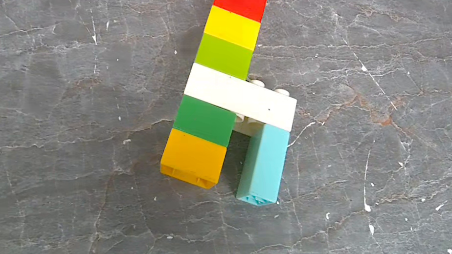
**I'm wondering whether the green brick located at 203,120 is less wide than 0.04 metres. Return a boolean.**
true

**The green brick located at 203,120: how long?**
0.031 metres or so.

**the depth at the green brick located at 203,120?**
0.179 metres.

